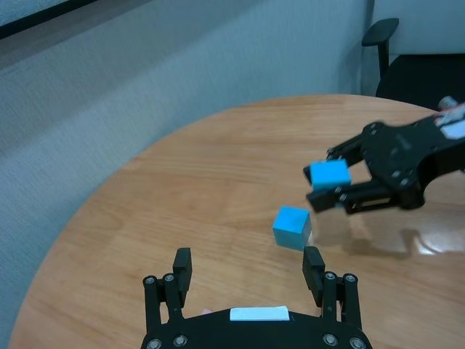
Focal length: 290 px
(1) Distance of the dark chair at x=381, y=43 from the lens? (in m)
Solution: approximately 0.990 m
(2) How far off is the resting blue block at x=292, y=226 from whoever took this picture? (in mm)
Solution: approximately 279 mm
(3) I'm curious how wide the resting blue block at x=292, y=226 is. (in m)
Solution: approximately 0.040 m
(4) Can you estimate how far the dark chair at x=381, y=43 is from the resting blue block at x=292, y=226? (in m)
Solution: approximately 0.999 m
